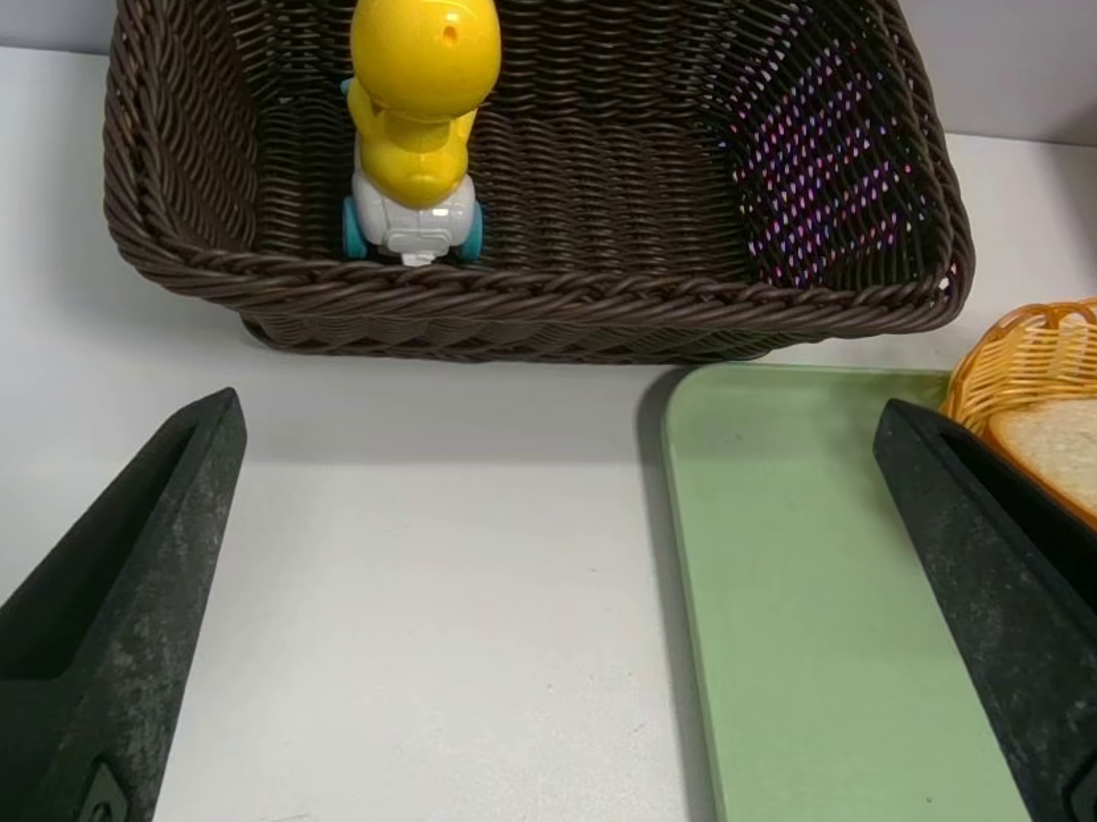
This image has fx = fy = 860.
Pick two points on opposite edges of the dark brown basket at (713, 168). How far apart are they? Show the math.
True size ≈ 29.7 cm
Edges: (106, 163), (949, 163)
Apparent size = 949 - 106 = 843 px
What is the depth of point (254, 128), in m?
0.382
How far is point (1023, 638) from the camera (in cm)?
8.8
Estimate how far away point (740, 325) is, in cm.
28.1
